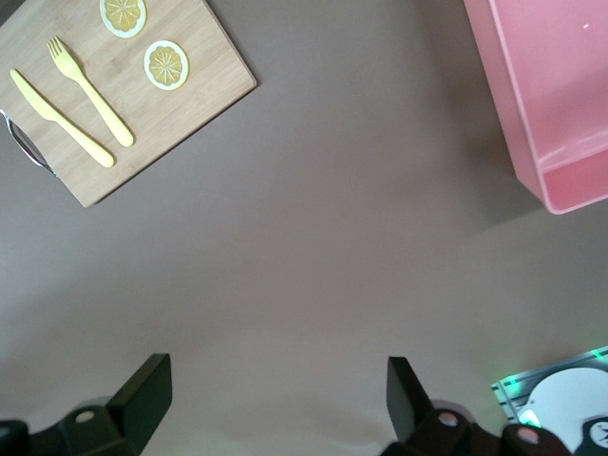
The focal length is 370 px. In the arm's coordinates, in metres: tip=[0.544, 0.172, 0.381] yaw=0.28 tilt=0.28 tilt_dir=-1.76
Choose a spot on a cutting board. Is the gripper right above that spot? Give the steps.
Cutting board: at (161, 118)
Where the gripper would land: (329, 175)
Offset right in the picture: about -0.229 m
Offset up in the picture: about 0.080 m
Picture right, in the arm's axes = (cos(yaw), sin(yaw)) = (cos(0.28), sin(0.28)) = (0.961, 0.276)
Picture up, in the arm's axes = (-sin(yaw), cos(yaw)) = (-0.276, 0.961)
Move = offset right * picture right + offset up * picture up = -0.229 * (0.961, 0.276) + 0.080 * (-0.276, 0.961) = (-0.242, 0.014) m
New position = tip + move = (0.544, 0.172) + (-0.242, 0.014) = (0.302, 0.186) m
Length of the move = sqrt((-0.242)^2 + 0.014^2) = 0.242 m
Lined up (within 0.02 m)? 0.242 >= 0.02, so no
